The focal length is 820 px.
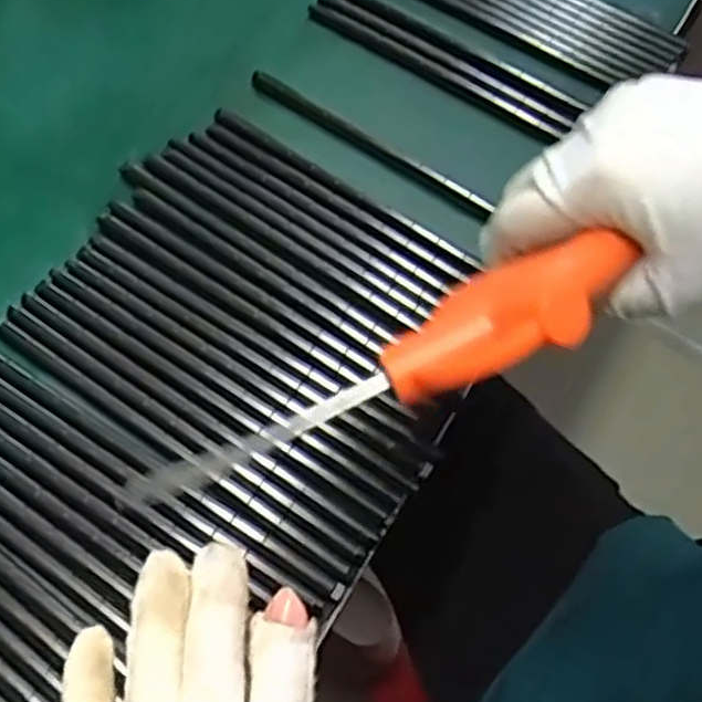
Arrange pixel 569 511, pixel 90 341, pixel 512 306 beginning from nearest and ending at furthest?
pixel 512 306 → pixel 90 341 → pixel 569 511

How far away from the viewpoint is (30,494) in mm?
297

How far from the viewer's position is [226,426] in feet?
1.05

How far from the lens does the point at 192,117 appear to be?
0.40 m

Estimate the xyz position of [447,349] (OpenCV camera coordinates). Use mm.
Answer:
(29, -1, 258)

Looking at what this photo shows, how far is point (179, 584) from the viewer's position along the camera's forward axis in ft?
0.91

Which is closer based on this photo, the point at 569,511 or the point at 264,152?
the point at 264,152

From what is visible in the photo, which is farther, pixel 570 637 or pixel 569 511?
pixel 569 511

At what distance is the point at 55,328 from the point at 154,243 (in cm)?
5.9

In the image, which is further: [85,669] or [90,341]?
[90,341]

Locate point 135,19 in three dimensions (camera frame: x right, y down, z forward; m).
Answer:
(-0.124, -0.191, 0.447)

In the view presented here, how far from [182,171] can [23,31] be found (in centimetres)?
14.9

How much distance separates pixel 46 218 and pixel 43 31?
0.14 meters

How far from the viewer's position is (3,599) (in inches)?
11.00

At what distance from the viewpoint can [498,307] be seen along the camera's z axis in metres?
0.26

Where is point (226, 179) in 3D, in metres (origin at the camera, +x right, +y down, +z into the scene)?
(-0.060, -0.082, 0.381)

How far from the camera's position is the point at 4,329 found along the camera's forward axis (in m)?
0.33

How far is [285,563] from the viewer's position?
0.30 meters

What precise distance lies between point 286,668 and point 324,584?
0.04m

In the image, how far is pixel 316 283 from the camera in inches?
14.11

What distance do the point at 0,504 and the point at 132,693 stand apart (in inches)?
3.36

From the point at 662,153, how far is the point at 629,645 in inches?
7.39

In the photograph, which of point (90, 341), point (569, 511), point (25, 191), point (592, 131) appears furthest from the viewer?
point (569, 511)
